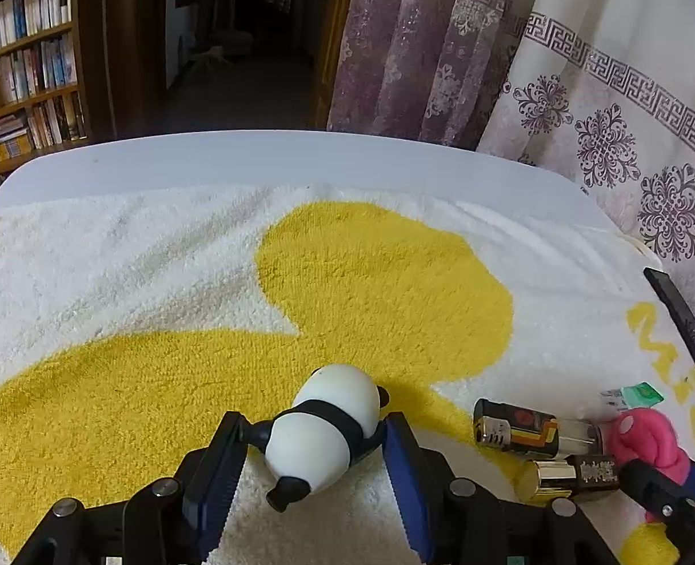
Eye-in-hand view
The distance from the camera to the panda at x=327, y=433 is 3.8 in.
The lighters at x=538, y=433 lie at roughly 5.3 in from the camera.
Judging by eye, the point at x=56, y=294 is 5.7 in from the camera.
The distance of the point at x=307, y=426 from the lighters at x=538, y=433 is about 4.4 in.
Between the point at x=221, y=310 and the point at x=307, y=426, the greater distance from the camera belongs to the point at x=221, y=310.
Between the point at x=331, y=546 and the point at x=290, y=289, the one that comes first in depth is the point at x=331, y=546.
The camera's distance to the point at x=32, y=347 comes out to 4.7 in.
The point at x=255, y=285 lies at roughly 7.0 in from the camera.
